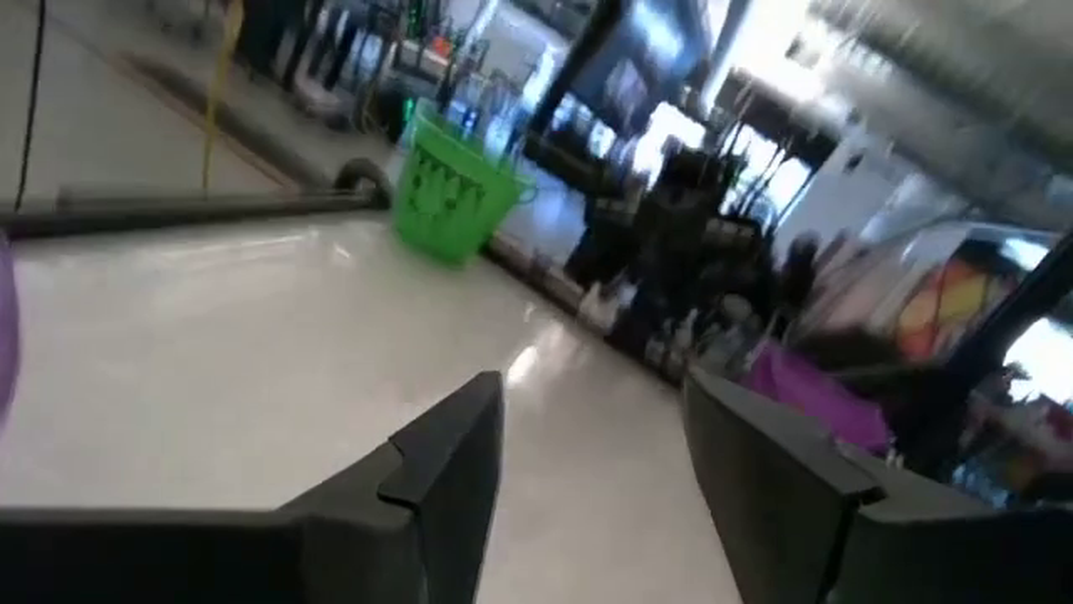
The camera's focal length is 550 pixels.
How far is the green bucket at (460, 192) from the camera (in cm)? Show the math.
Actual size ~ 12.8 cm
Opposite edges: (404, 165), (494, 230)
Apparent size = sqrt((494 - 404)**2 + (230 - 165)**2) = 111 px
Distance = focal length * actual size / apparent size = 550 * 12.8 / 111 = 63.4 cm
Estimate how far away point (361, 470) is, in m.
0.07
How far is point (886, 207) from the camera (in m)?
4.26
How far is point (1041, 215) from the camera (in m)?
4.06
